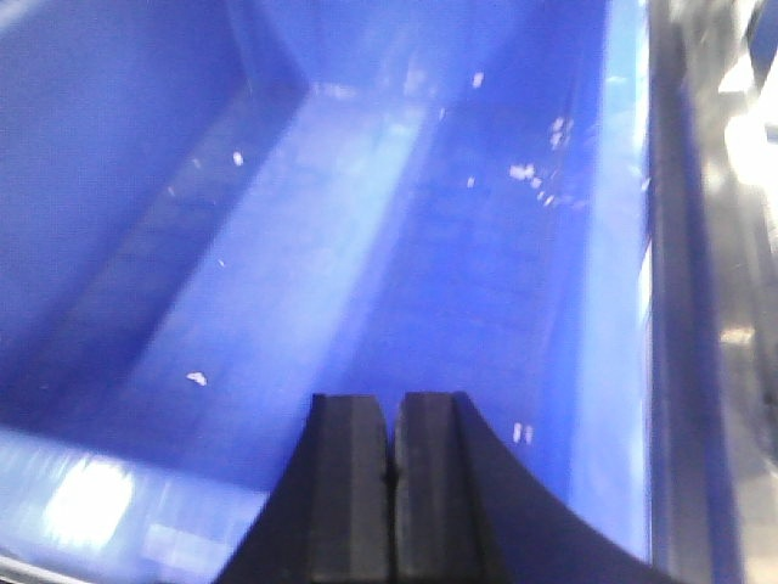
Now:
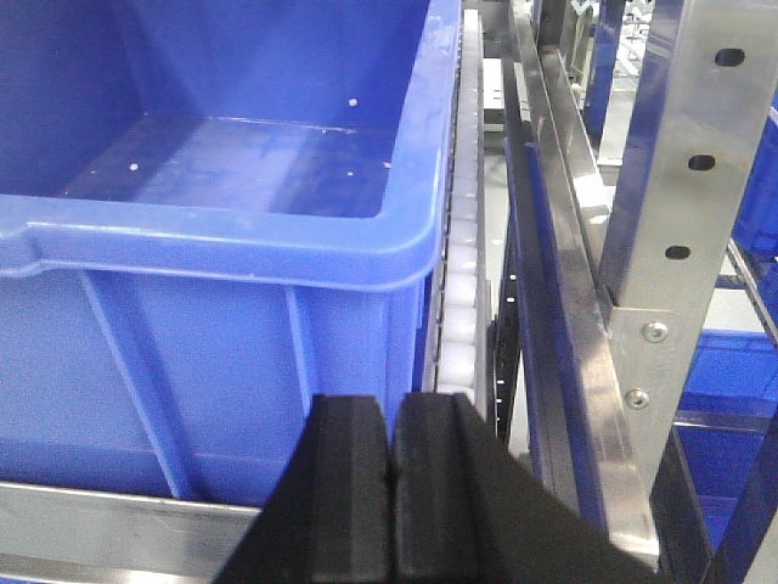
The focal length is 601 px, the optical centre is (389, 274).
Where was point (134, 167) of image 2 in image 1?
[238, 158]
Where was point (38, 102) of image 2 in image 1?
[139, 101]
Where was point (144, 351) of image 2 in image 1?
hidden
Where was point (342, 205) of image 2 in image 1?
[460, 228]
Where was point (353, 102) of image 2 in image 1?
[478, 79]
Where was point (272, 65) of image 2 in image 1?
[389, 36]
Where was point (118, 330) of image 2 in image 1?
hidden
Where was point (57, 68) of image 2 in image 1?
[158, 56]
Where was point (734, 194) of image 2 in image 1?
out of view
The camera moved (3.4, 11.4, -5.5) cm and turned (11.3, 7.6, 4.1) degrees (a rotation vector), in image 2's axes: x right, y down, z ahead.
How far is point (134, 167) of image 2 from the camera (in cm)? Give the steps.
Match in image 1: (238, 158)
Lens distortion: small
Corrected for the turn = (238, 158) rotated by (-11.3, -7.6, -4.1) degrees = (149, 290)
Parallax in y = 290 - 167 = 123 px
Pixels from centre = 290 - 274 = 16 px
Depth = (focal length * move down - pixels from centre * move ahead) / parallax = (601 * 11.4 - 16 * (-5.5)) / 123 = (6851.4 - (-88)) / 123 = 6939.4 / 123 = 56.4 cm
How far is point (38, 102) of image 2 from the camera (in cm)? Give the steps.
Match in image 1: (139, 101)
Lens distortion: small
Corrected for the turn = (139, 101) rotated by (-11.3, -7.6, -4.1) degrees = (42, 238)
Parallax in y = 238 - 102 = 136 px
Pixels from centre = 238 - 274 = -36 px
Depth = (focal length * move down - pixels from centre * move ahead) / parallax = (601 * 11.4 - (-36) * (-5.5)) / 136 = (6851.4 - 198) / 136 = 6653.4 / 136 = 48.9 cm
